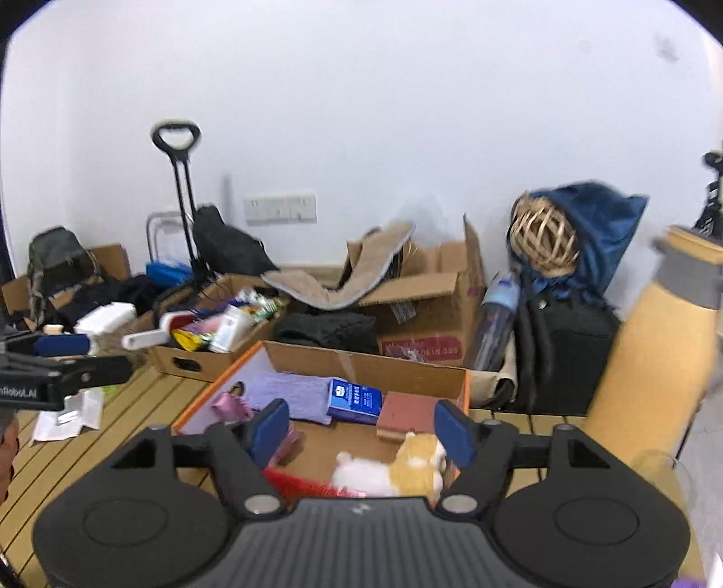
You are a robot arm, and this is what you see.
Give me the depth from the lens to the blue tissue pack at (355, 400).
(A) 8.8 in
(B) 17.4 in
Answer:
B
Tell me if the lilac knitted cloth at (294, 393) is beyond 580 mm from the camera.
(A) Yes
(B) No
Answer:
B
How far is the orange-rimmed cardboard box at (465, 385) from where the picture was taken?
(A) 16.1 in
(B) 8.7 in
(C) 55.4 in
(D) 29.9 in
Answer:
A
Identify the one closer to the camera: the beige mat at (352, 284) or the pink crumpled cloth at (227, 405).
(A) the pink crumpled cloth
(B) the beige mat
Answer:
A
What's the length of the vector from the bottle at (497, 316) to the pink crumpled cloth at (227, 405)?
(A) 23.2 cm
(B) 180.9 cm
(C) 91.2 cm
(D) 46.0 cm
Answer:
D
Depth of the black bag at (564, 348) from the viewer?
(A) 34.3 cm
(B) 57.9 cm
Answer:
B
